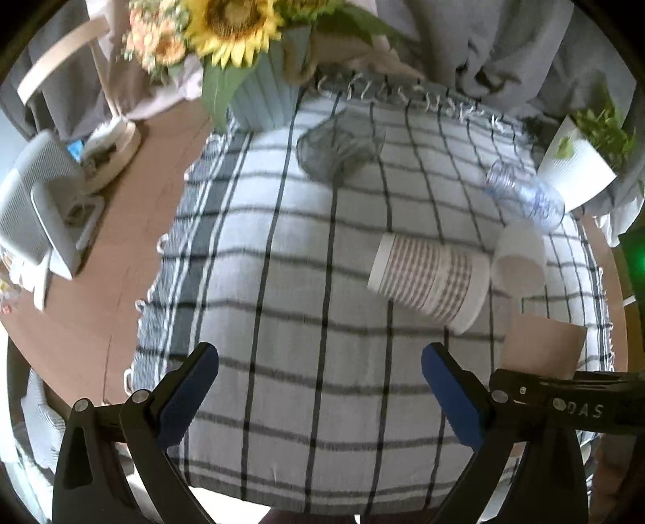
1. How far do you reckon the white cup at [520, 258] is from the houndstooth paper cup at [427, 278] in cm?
approx. 11.8 cm
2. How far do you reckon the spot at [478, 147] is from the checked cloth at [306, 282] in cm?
approx. 37.8 cm
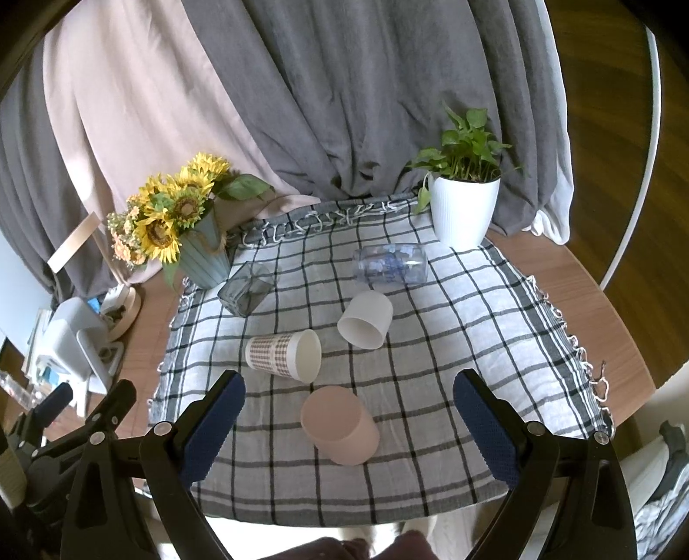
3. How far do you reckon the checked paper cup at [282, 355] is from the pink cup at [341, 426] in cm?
approx. 14.3 cm
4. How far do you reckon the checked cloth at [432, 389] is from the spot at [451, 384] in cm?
approx. 2.8 cm
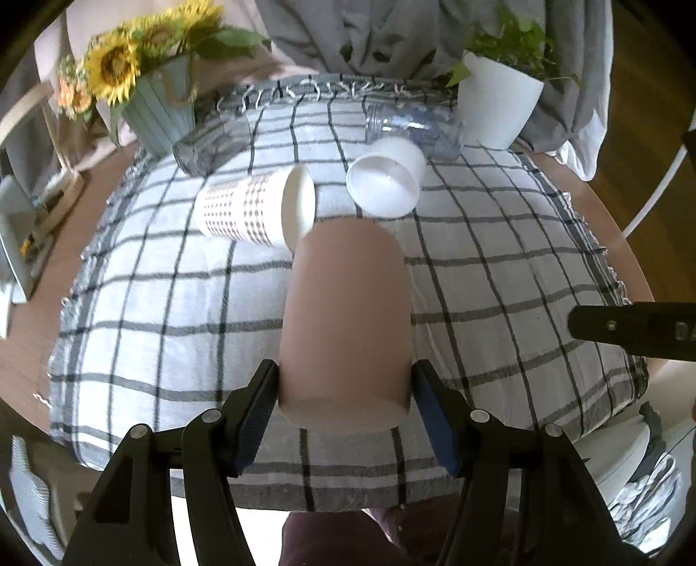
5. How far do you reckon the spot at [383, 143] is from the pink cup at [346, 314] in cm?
approx. 19.3 cm
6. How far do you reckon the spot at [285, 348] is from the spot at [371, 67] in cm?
approx. 55.7 cm
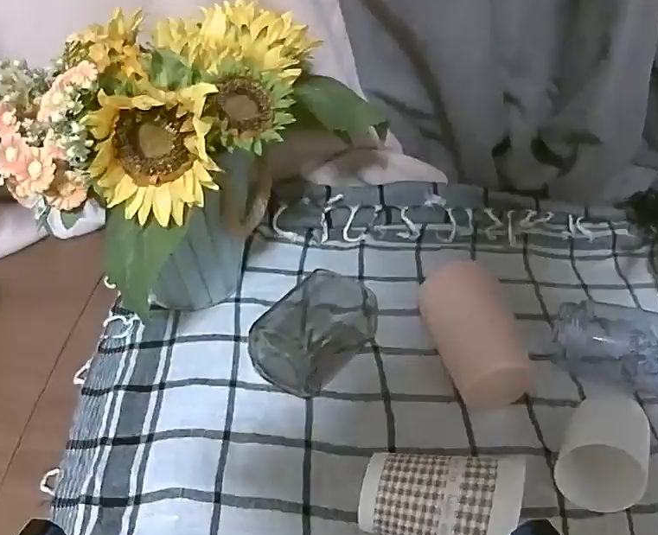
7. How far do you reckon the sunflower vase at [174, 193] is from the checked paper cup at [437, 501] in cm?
approx. 25.1 cm
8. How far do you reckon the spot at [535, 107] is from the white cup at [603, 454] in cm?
approx. 38.4 cm
